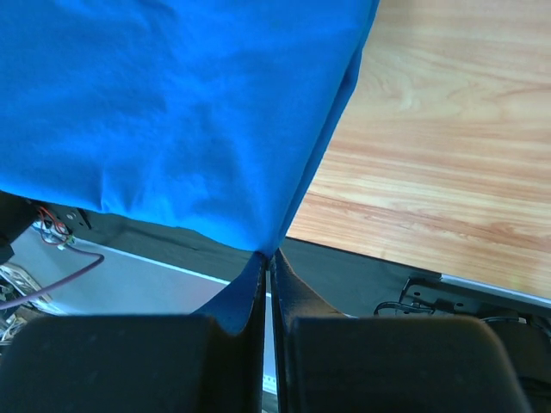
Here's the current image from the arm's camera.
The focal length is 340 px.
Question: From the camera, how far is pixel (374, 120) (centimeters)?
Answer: The camera is 23.1 cm from pixel (374, 120).

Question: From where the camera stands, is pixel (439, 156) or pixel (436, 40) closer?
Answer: Looks like pixel (436, 40).

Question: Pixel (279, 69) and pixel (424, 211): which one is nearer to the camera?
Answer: Pixel (279, 69), it seems.

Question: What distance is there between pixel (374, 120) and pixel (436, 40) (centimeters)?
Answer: My estimate is 6.1 cm.

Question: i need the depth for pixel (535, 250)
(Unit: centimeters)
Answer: 26.4 cm, roughly.

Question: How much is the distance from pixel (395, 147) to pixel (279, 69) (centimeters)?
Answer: It's about 11.3 cm.

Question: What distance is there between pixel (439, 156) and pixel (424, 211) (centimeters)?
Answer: It's about 5.6 cm.

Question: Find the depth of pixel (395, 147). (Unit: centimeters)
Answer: Close to 24.0 cm.

